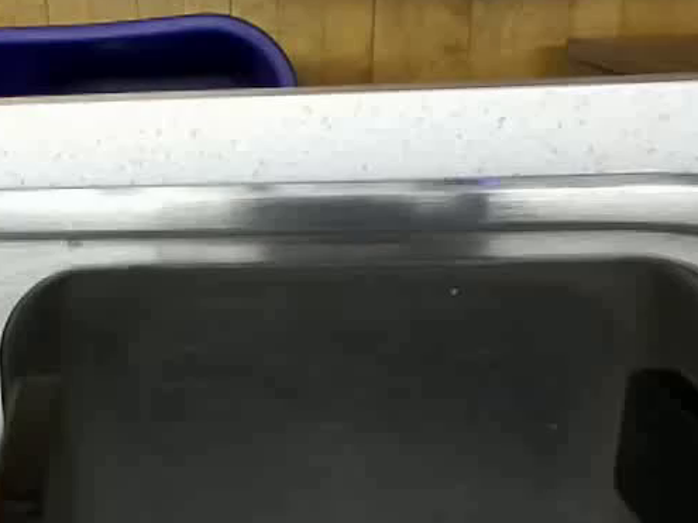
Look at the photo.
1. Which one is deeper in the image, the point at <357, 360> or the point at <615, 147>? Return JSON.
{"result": "point at <357, 360>"}
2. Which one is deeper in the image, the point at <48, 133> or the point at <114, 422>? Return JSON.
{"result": "point at <114, 422>"}
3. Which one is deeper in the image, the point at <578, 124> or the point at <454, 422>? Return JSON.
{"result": "point at <454, 422>"}
